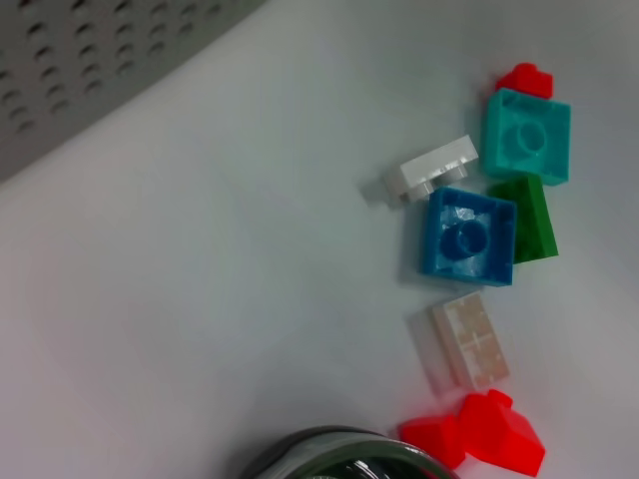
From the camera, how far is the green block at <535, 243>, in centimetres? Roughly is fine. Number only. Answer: 22
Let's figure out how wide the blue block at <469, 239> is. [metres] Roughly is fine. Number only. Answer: 0.03
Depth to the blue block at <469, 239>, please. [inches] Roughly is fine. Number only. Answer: 9
